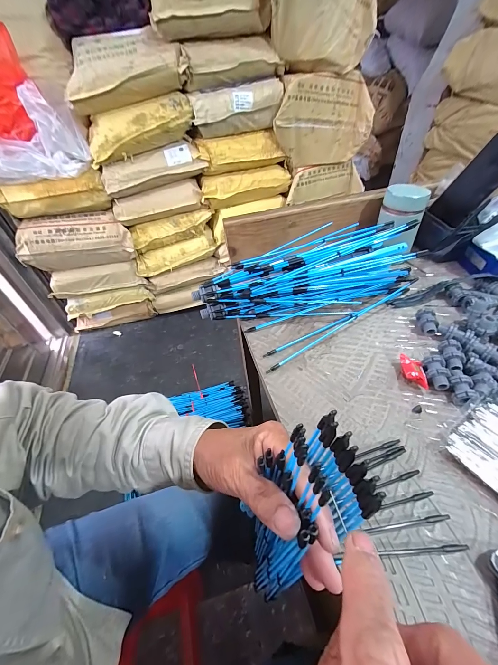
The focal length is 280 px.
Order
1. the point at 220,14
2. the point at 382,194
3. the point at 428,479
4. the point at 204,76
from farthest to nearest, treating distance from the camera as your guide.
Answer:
the point at 204,76, the point at 220,14, the point at 382,194, the point at 428,479

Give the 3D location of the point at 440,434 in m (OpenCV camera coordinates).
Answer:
(0.195, 0.104, 0.284)

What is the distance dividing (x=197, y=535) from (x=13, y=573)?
0.28 m

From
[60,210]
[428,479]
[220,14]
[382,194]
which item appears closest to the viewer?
[428,479]

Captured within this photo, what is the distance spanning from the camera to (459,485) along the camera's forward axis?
0.824ft

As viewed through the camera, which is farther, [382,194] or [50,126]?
[50,126]

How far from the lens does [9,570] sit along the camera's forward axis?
19.3 cm

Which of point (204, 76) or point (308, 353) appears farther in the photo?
point (204, 76)

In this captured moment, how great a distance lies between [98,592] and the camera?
0.36 meters

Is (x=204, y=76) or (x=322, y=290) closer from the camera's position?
(x=322, y=290)

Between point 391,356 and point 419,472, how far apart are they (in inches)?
5.59

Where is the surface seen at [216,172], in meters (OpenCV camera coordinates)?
(-0.143, -0.693, 1.210)

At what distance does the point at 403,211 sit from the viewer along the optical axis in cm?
44.3

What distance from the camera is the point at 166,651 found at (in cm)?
67.8

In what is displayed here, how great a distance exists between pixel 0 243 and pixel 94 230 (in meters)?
0.36

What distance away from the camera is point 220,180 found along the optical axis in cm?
124.2

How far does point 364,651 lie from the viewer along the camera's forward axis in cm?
8.2

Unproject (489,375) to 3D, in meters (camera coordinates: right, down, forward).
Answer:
(0.264, 0.048, 0.305)

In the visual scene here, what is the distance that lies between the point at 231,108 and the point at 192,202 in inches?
15.03

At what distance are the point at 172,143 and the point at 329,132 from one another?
66.6cm

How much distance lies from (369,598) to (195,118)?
135.8 cm

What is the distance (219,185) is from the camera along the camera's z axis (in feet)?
4.09

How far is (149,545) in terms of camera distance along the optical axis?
397mm
